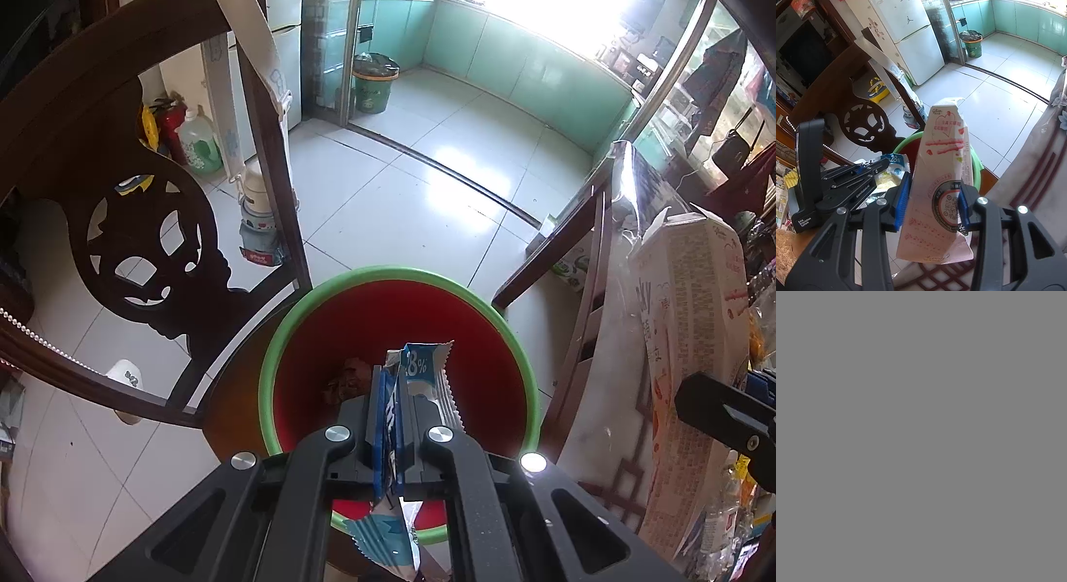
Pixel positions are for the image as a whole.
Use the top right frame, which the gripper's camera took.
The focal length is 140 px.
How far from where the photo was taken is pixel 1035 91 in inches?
36.30

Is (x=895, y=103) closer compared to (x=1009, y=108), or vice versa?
(x=1009, y=108)

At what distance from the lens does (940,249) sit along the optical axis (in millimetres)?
81

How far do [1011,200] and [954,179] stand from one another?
0.143m

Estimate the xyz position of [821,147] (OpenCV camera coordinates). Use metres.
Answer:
(-0.096, 0.003, 0.106)

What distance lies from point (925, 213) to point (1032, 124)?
3.849ft

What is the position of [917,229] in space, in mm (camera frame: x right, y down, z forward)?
(-4, 62, 89)

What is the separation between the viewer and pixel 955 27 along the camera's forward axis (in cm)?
99.3

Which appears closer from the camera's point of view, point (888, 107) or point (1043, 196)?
point (1043, 196)

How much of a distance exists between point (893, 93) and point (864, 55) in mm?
218

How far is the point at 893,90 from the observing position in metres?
0.519

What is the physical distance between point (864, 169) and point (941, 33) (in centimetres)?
171.9

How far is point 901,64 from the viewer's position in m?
1.311

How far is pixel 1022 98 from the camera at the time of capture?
95.6 centimetres

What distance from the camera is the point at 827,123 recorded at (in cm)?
210.5

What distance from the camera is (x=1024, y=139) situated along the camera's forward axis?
827 millimetres

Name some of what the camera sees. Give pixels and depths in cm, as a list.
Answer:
- bin [908,141]: 37.3 cm

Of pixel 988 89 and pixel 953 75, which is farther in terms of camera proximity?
pixel 953 75
